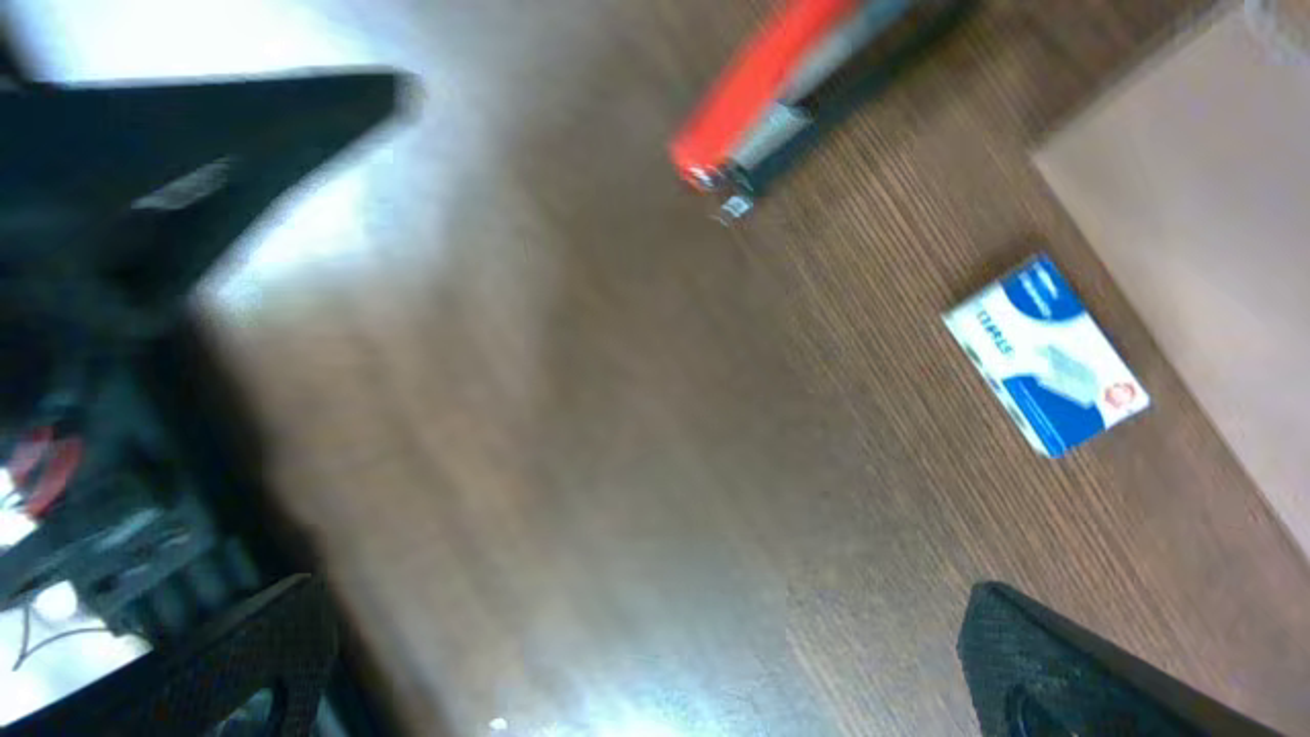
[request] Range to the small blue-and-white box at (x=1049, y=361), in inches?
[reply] roughly 7.6in
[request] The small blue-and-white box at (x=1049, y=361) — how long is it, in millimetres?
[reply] roughly 53mm
